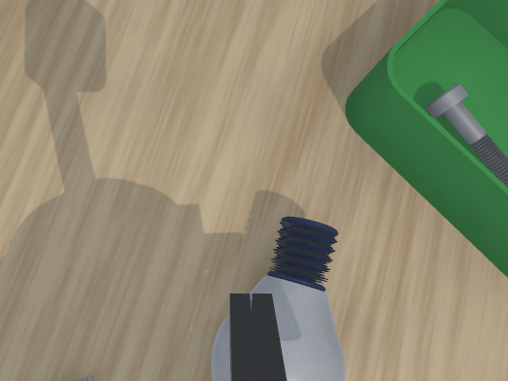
hmm, the bulb near x=296, y=313... left of my hand or right? Answer in a sentence.
To grasp the bulb near x=296, y=313, the jaws have to slide right.

Tell me whether the jaws would still fall short of the bulb near x=296, y=313 once pushed 10 millimetres along their axis.
yes

200 millimetres forward along the gripper axis — would that still leave it short of the tray near x=499, y=98?
no

